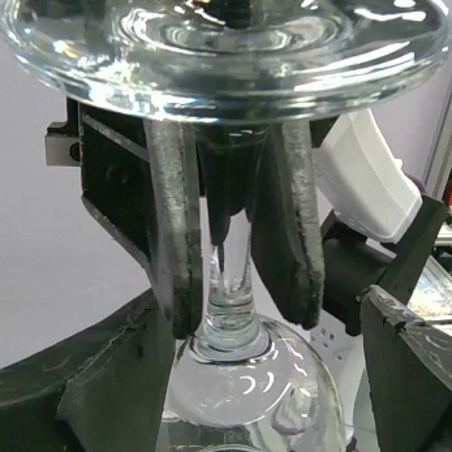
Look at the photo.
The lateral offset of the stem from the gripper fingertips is 7 mm to the left.
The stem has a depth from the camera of 111 mm.
